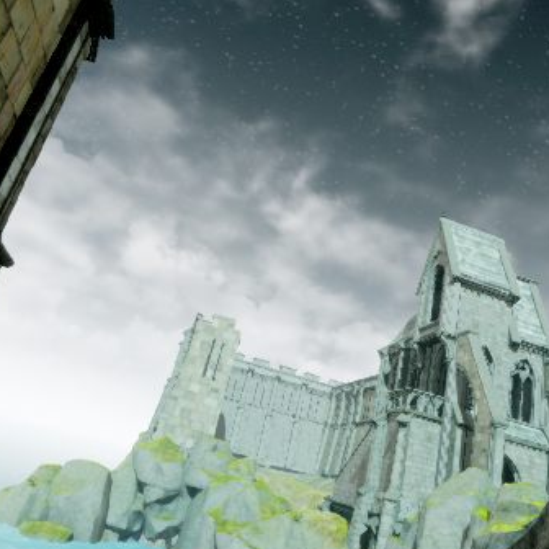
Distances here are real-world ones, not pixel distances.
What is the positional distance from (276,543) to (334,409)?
126ft

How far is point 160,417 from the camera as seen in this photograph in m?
50.7

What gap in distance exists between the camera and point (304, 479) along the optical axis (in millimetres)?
60128

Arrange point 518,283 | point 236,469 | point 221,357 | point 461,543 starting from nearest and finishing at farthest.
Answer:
point 461,543
point 518,283
point 236,469
point 221,357

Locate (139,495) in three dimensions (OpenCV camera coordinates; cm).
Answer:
(-1167, 1933, 4687)

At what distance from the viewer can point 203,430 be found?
51.2 meters

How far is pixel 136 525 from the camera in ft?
152

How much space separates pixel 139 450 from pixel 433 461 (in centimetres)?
2740

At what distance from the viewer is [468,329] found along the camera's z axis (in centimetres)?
3530

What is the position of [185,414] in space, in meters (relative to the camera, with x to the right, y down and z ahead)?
(-8.49, 13.47, 51.41)

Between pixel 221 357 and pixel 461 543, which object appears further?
pixel 221 357

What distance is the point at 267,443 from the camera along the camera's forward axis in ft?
214

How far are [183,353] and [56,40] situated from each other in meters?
51.5

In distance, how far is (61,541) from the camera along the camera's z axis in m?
39.7

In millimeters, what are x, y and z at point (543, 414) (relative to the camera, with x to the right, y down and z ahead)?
(18077, 9343, 34572)

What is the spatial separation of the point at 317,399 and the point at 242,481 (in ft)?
79.0

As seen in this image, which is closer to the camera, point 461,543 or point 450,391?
point 461,543

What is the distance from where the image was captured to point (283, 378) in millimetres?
68358

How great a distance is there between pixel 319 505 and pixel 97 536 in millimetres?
18012

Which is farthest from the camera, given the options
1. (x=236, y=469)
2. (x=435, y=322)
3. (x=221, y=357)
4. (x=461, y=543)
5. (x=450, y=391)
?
(x=221, y=357)

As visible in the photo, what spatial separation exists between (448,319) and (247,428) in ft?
123

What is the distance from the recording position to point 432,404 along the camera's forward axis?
36023mm

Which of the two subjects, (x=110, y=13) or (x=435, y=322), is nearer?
(x=110, y=13)
